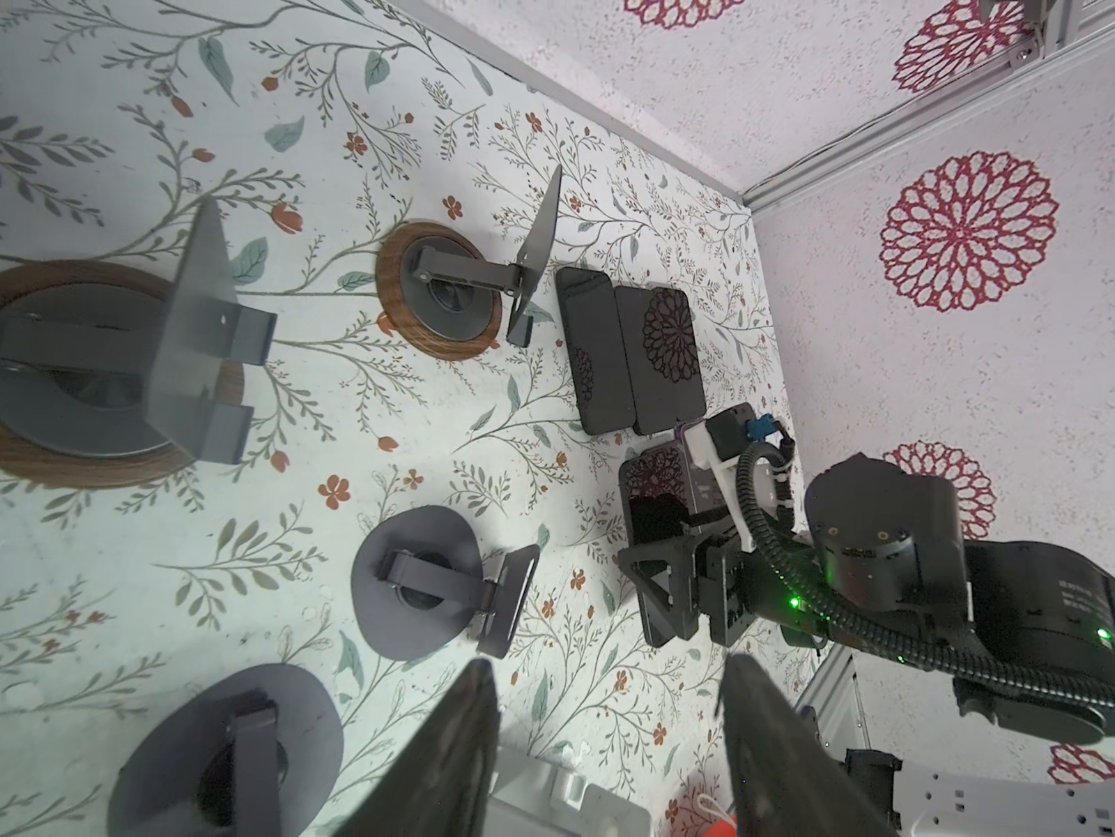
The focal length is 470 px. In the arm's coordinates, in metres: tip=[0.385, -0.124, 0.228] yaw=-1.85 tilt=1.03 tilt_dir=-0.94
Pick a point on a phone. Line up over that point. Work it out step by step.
Phone: at (588, 312)
Where the gripper would land: (297, 610)
Gap right in the picture ≈ 0.196 m
Gap up in the picture ≈ 0.233 m
Picture right, in the arm's axes = (cos(yaw), sin(yaw)) = (cos(-1.85), sin(-1.85)) = (-0.276, -0.961)
Picture up, in the arm's axes = (-sin(yaw), cos(yaw)) = (0.961, -0.276)
Move = gap right × picture right + gap up × picture up = 0.196 × (-0.276, -0.961) + 0.233 × (0.961, -0.276) = (0.170, -0.253) m
Goal = tip + move = (0.385, -0.124) + (0.170, -0.253) = (0.555, -0.377) m
Distance to move = √(0.170² + (-0.253)²) = 0.305 m
Lined up already (within 0.02 m)? 0.305 ≥ 0.02, so no
